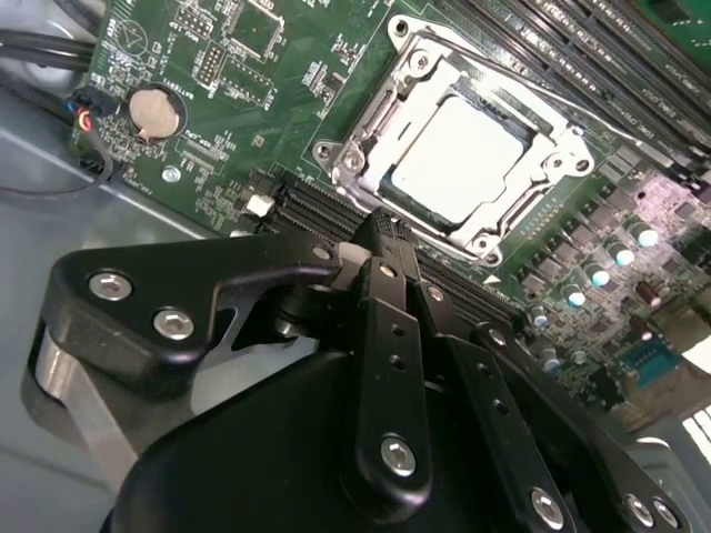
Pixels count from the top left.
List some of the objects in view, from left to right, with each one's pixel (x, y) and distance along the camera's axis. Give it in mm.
- black cable: [21, 39]; 177 mm
- black cable: [43, 58]; 181 mm
- black cable: [52, 104]; 196 mm
- black cable: [94, 139]; 170 mm
- green motherboard: [257, 82]; 174 mm
- silver capacitor: [538, 315]; 220 mm
- silver capacitor: [550, 361]; 232 mm
- black RAM slot: [588, 36]; 157 mm
- black RAM slot: [621, 19]; 153 mm
- silver capacitor: [646, 237]; 191 mm
- black RAM slot: [650, 127]; 173 mm

